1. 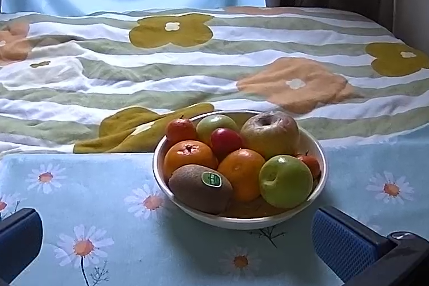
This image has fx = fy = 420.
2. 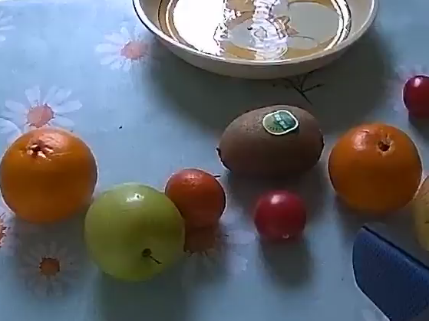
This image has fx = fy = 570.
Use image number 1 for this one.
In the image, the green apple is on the right.
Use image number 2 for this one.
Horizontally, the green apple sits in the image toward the left.
